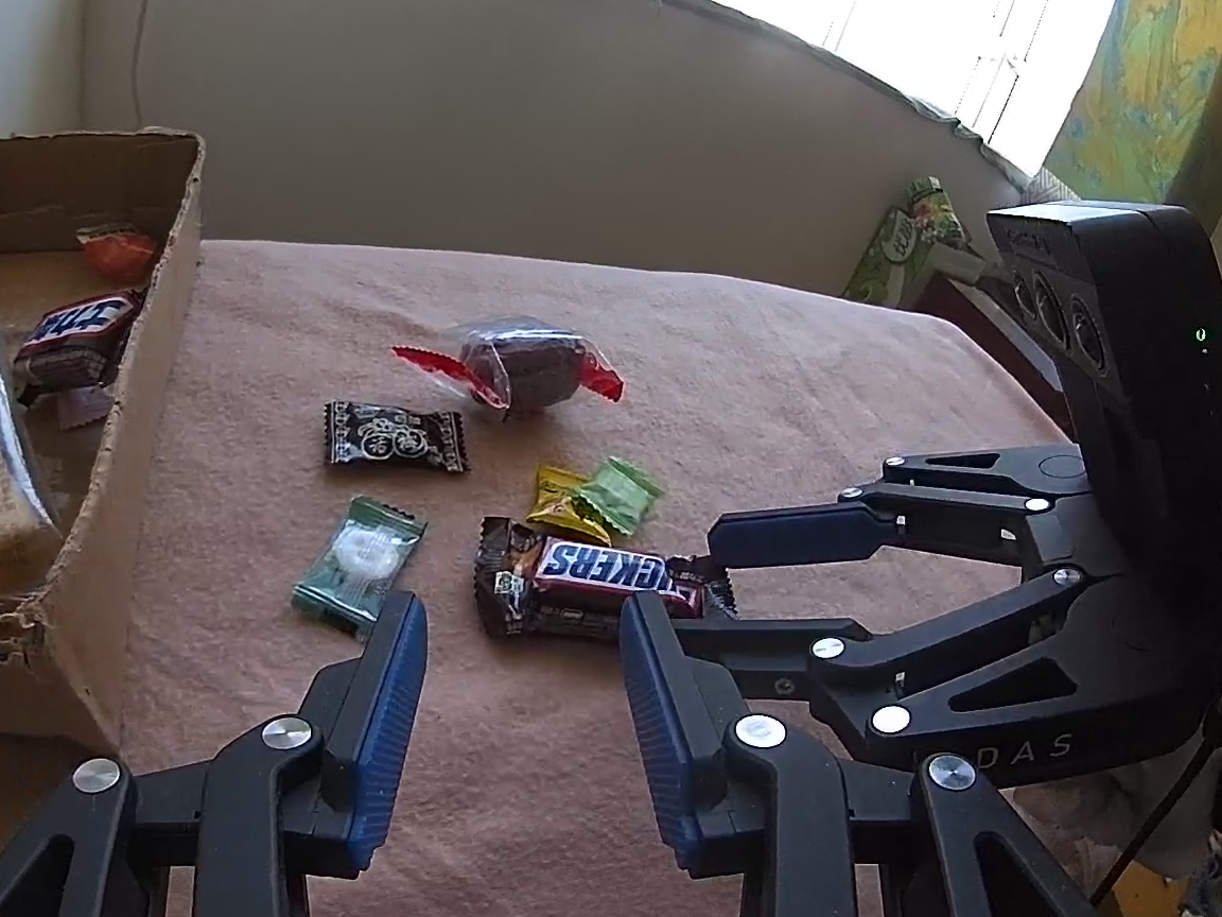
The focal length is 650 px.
Query: Wedging a spacer between the yellow packet at (558, 508) and the green packet at (346, 586), should it be placed just left or right of the yellow packet at (558, 508) in the image?
(a) left (b) right
Result: (a)
Query: In pixel coordinates, is x of the green packet at (346, 586) minus x of the yellow packet at (558, 508) negative or positive?
(a) positive (b) negative
Result: (b)
